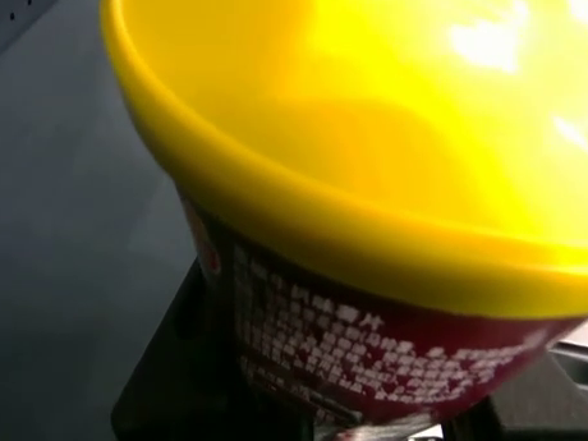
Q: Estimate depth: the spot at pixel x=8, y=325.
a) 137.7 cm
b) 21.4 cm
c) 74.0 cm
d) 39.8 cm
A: b
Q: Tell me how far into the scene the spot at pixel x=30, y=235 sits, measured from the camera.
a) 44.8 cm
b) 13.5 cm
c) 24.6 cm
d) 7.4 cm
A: c
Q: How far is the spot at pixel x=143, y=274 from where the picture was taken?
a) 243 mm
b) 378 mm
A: a
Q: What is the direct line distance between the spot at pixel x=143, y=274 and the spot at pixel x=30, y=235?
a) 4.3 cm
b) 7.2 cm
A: b
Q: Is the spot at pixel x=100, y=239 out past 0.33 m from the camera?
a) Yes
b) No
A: b
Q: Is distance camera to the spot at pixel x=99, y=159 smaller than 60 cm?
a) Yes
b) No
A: a
